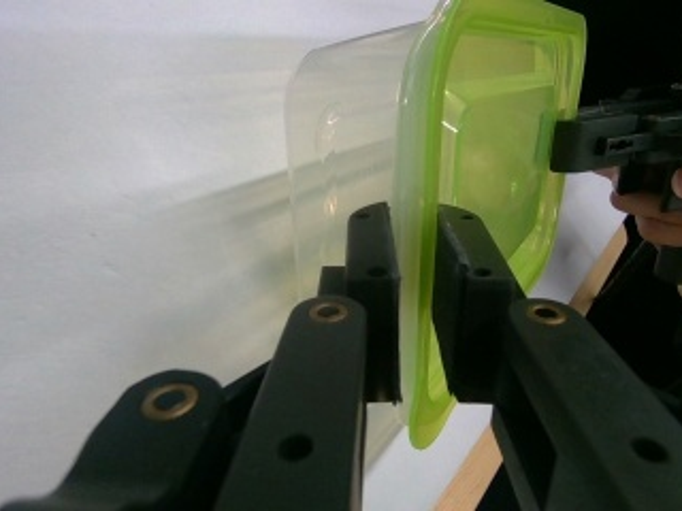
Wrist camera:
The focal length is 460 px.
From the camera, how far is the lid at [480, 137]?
18.1 cm.
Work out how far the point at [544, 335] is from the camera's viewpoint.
6.8 cm.
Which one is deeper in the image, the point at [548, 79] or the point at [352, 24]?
The point at [352, 24].
